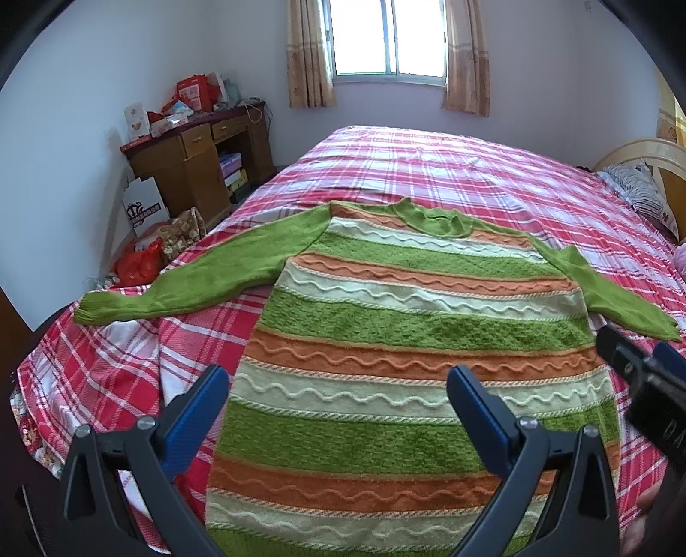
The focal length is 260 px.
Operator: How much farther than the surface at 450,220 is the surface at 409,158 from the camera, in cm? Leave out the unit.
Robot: 29.4
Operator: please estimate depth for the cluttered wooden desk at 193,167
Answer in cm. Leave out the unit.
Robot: 126.0
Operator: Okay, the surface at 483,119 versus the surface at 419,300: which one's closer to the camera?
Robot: surface at 419,300
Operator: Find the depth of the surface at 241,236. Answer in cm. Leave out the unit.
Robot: 37.7
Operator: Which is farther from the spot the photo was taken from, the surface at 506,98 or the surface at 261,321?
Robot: surface at 506,98
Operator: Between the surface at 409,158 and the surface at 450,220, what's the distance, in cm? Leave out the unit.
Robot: 40.8
